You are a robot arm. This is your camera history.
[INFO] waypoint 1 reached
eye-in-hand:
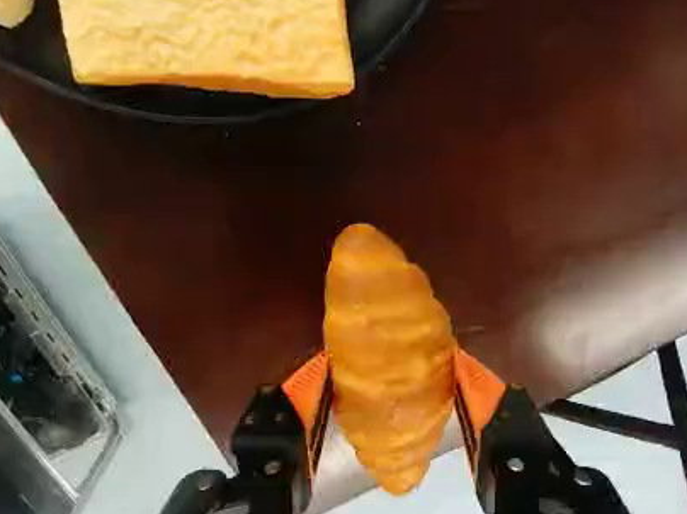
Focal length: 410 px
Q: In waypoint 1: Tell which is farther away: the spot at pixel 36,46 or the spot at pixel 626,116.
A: the spot at pixel 626,116
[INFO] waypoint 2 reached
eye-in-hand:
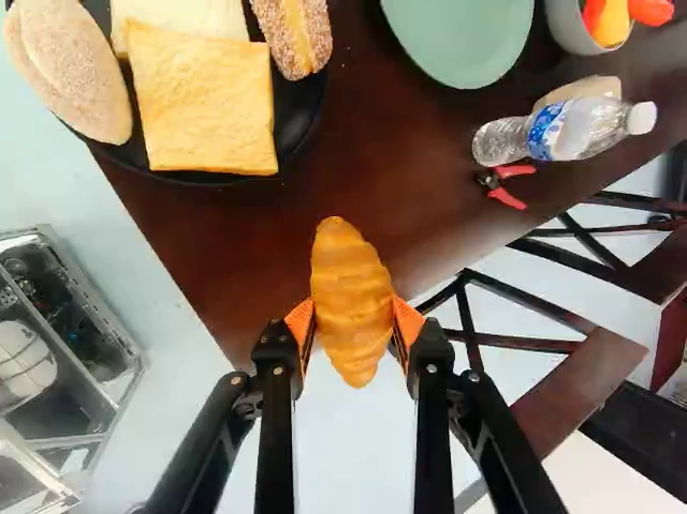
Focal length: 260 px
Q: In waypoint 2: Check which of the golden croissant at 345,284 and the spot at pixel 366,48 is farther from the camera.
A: the spot at pixel 366,48
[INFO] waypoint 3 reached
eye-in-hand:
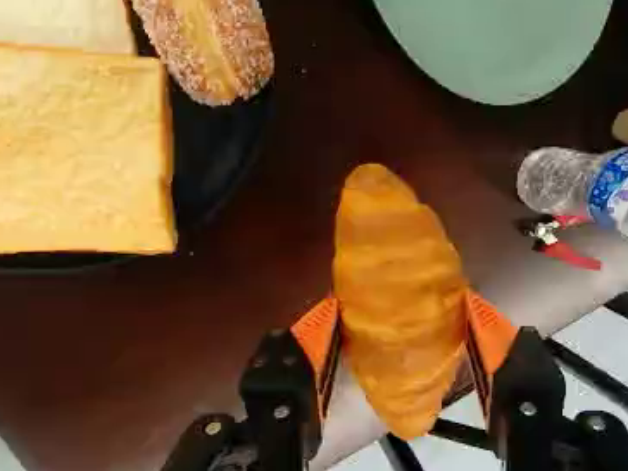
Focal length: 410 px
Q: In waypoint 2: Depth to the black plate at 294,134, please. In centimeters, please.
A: about 27.2 centimeters
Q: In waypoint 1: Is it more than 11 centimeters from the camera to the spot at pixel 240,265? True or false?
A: true
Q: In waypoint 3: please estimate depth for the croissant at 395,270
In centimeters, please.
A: about 16.7 centimeters
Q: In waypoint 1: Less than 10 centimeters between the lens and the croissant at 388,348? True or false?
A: false
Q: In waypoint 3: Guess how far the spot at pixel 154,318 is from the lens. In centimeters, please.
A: about 30.9 centimeters
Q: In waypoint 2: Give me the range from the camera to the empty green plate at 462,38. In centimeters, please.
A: about 32.5 centimeters
